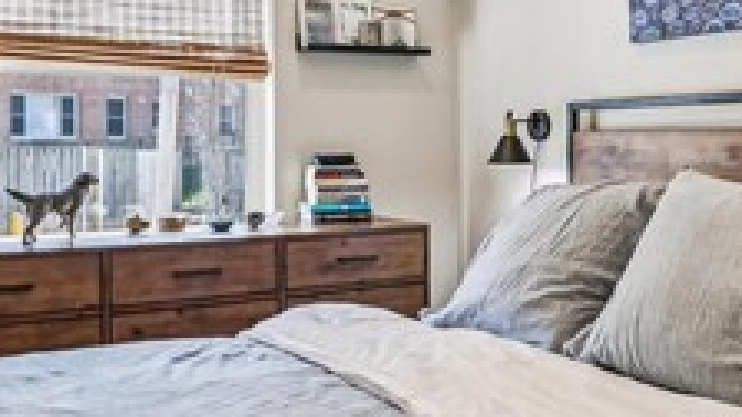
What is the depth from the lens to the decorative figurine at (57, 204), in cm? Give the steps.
Edge pixels: (6, 196), (98, 177)
Physical span across the line of sight ≈ 31.2 cm
Apparent span = √((98 − 6)² + (196 − 177)²) = 94 px
Focal length ≈ 980 px
Depth = focal length × physical span ÷ apparent span = 980 × 31.2 ÷ 94 = 325.3 cm
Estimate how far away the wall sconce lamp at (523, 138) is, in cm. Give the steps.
Edge pixels: (487, 164), (547, 111)
Physical span across the line of sight ≈ 31.0 cm
Apparent span = √((547 − 487)² + (164 − 111)²) = 80 px
Depth = focal length × physical span ÷ apparent span = 980 × 31.0 ÷ 80 = 379.8 cm
